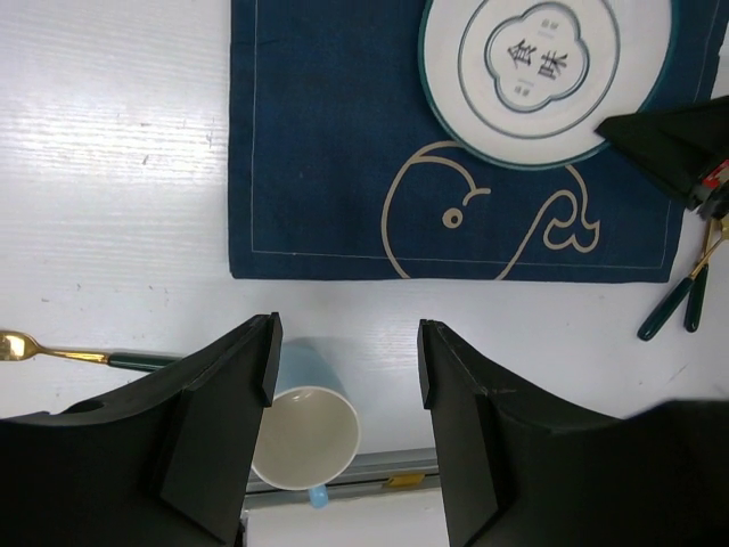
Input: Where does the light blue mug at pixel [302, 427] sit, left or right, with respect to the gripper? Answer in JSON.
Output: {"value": "left"}
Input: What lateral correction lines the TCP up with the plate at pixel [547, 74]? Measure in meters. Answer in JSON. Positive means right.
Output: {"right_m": 0.149}
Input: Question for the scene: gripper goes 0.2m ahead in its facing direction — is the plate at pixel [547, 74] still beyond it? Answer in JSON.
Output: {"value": true}
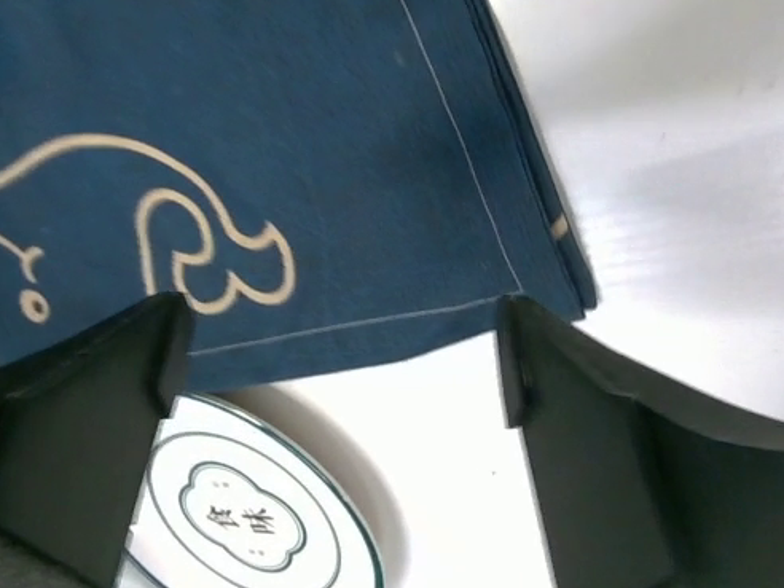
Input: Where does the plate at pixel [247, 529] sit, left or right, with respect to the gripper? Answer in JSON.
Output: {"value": "left"}
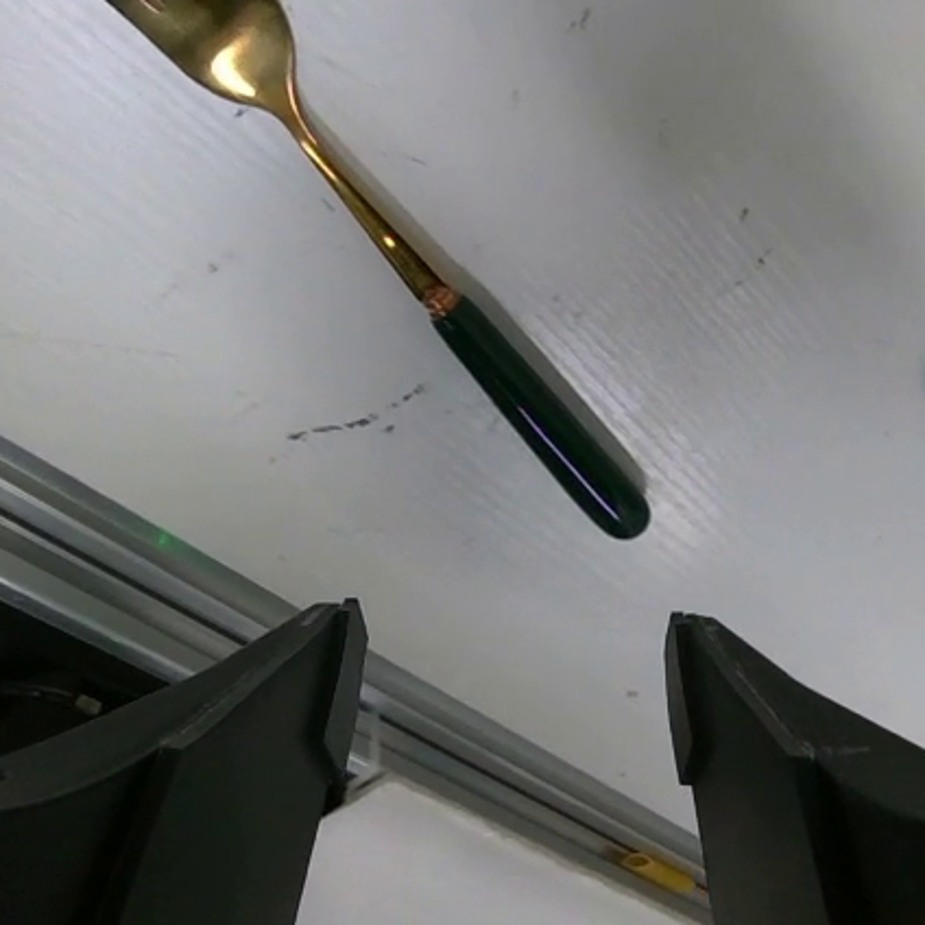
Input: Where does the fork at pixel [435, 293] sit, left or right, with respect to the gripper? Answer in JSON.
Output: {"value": "left"}
